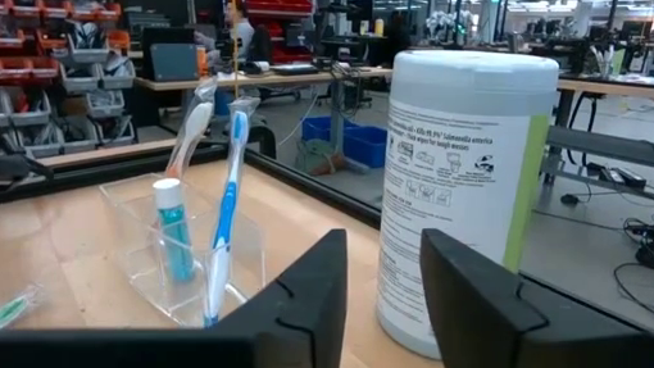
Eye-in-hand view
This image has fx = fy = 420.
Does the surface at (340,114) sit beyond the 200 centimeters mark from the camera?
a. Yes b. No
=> a. Yes
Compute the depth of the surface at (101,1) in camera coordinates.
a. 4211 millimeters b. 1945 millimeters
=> b. 1945 millimeters
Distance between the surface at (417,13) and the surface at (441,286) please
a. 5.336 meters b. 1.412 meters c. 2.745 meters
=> a. 5.336 meters
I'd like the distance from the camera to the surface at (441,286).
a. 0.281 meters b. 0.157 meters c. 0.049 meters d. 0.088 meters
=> d. 0.088 meters
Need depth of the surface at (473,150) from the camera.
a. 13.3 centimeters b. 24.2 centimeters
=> b. 24.2 centimeters
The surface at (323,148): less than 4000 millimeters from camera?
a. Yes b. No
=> a. Yes
